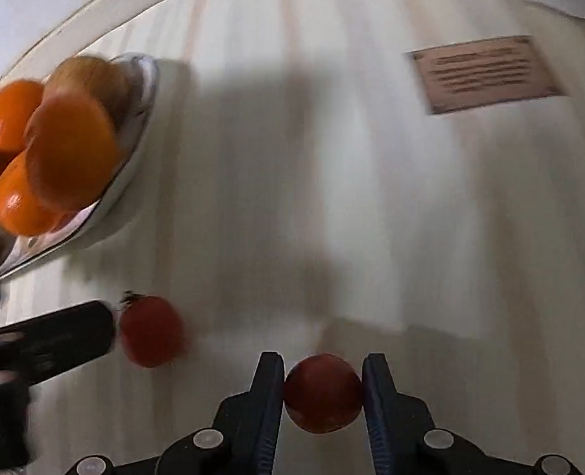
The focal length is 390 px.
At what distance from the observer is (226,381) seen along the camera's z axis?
0.530 ft

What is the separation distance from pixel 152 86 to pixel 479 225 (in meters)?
0.199

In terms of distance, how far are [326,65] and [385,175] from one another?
0.279 ft

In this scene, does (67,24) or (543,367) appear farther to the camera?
(67,24)

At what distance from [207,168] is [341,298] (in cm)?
10.7

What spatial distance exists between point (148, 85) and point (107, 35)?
21.2cm

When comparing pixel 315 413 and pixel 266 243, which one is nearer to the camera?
pixel 315 413

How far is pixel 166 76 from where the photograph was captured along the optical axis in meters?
0.266

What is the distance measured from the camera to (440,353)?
134 millimetres

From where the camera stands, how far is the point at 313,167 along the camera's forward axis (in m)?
0.186

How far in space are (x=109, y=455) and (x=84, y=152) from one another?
15.6 centimetres

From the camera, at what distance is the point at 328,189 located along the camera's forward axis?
0.178 metres

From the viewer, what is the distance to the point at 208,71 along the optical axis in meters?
0.248

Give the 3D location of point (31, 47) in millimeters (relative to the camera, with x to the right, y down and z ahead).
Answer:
(-320, -235, 357)

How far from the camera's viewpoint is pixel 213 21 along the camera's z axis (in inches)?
10.88

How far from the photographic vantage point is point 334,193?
0.578 feet

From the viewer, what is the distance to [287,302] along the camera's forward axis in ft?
0.541

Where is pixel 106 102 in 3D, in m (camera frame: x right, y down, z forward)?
(-0.116, -0.084, 0.213)

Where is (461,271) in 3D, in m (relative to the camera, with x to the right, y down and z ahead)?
(0.066, 0.013, 0.143)

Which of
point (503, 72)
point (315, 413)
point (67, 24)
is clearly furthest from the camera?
point (67, 24)

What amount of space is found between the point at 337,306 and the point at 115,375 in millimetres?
125

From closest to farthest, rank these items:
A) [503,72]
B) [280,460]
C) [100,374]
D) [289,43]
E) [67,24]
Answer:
1. [280,460]
2. [503,72]
3. [100,374]
4. [289,43]
5. [67,24]

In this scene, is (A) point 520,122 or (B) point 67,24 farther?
(B) point 67,24
